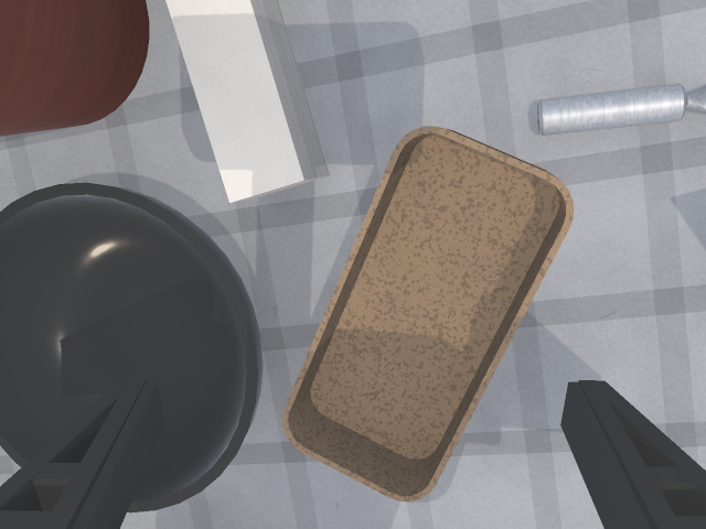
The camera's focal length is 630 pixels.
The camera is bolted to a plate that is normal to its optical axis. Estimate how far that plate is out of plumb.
73 deg
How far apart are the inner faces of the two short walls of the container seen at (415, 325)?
3.4 inches
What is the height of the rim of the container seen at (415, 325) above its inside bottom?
0.8 inches
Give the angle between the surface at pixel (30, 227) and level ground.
67 deg
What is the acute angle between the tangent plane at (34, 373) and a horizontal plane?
54 deg
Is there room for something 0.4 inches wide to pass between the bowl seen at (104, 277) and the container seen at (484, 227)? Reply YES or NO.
NO
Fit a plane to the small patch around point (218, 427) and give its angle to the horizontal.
52 deg
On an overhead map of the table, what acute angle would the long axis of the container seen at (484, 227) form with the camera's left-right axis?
67 deg
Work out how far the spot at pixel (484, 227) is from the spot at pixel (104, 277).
4.4 inches
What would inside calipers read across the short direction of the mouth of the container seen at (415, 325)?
1.5 inches
